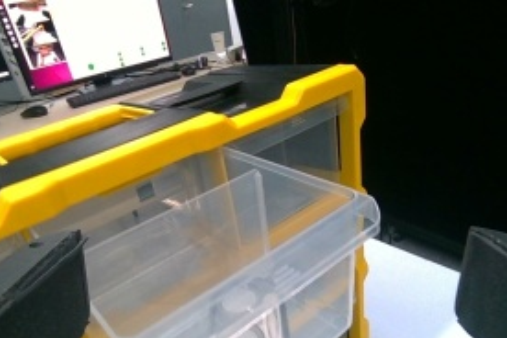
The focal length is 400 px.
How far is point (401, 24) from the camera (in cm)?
111.7
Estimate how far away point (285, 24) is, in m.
1.307
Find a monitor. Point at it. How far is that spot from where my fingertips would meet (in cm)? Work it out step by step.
Where the fingertips would meet: pixel (262, 247), depth: about 11.4 cm
Monitor: pixel (79, 41), depth: about 149.6 cm
Ahead = object depth - fingertip depth = 149.6 - 11.4 = 138.2 cm
Right of the fingertips: about -56.9 cm
Down from the fingertips: about -68.5 cm
Total distance = sqrt(ahead^2 + right^2 + down^2) = sqrt(138.2^2 + (-56.9)^2 + (-68.5)^2) = 164.4 cm
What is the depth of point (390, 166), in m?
1.414
